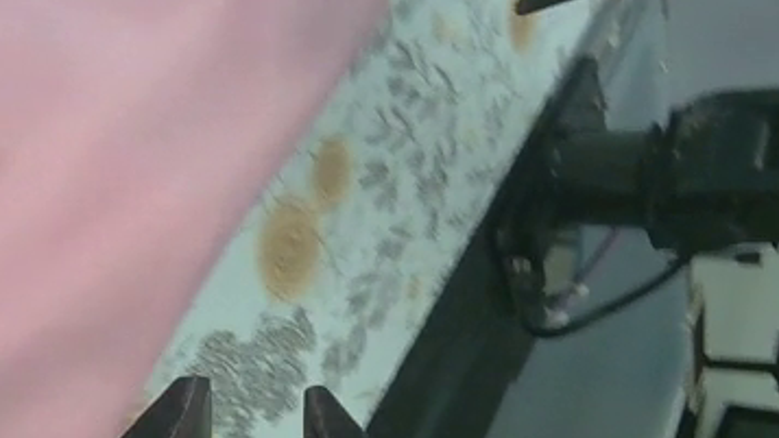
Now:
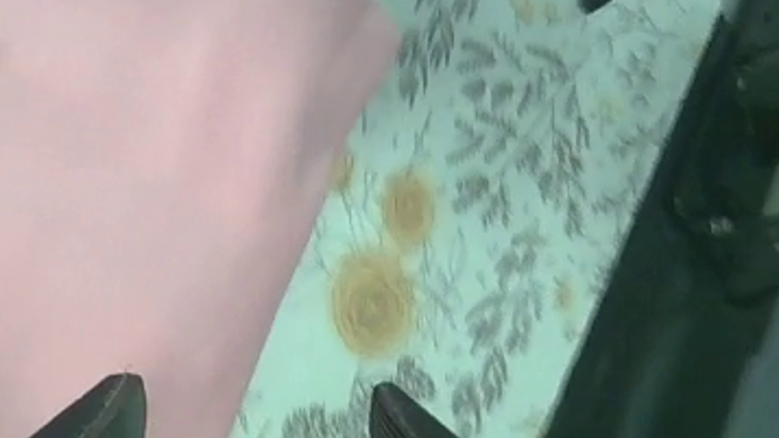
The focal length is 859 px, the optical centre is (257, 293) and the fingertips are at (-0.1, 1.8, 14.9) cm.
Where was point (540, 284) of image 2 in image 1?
[400, 273]
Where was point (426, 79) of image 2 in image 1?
[366, 61]
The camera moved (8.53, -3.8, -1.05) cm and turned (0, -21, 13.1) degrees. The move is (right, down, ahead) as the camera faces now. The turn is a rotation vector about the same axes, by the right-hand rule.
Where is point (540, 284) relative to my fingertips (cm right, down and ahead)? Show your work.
In image 1: (400, 273)
Lens distortion: small
Corrected for the turn = (400, 273) rotated by (0, 21, -13.1) degrees = (749, 194)
Disparity in x = 749 − 540 = 209 px
Pixels from centre = 749 − 257 = 492 px
Depth = (focal length × move right − pixels from centre × move ahead) ÷ disparity = (859 × 8.53 − 492 × (-1.05)) ÷ 209 = (7327.27 − (-516.6)) ÷ 209 = 7843.87 ÷ 209 = 37.5 cm
Right of the camera = (x − centre x) × depth ÷ focal length = (540 − 257) × 37.5 ÷ 859 = 12.4 cm
Down from the camera = (y − centre y) × depth ÷ focal length = (284 − 293) × 37.5 ÷ 859 = -0.4 cm
Offset = (right, down, depth) − fingertips = (12.4, -0.4, 37.5) − (-0.1, 1.8, 14.9) = (12.5, -2.2, 22.6) cm
Would closing now pinch that exact spot? no
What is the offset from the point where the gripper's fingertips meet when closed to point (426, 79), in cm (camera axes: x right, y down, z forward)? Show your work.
In image 1: (366, 61)
Lens distortion: small
Corrected for the turn = (366, 61) rotated by (0, 21, -13.1) degrees = (649, -24)
Disparity in x = 649 − 426 = 223 px
Pixels from centre = 649 − 257 = 392 px
Depth = (focal length × move right − pixels from centre × move ahead) ÷ disparity = (859 × 8.53 − 392 × (-1.05)) ÷ 223 = (7327.27 − (-411.6)) ÷ 223 = 7738.87 ÷ 223 = 34.7 cm
Right of the camera = (x − centre x) × depth ÷ focal length = (426 − 257) × 34.7 ÷ 859 = 6.8 cm
Down from the camera = (y − centre y) × depth ÷ focal length = (79 − 293) × 34.7 ÷ 859 = -8.6 cm
Offset = (right, down, depth) − fingertips = (6.8, -8.6, 34.7) − (-0.1, 1.8, 14.9) = (6.9, -10.4, 19.8) cm
Would closing now pinch that exact spot? no
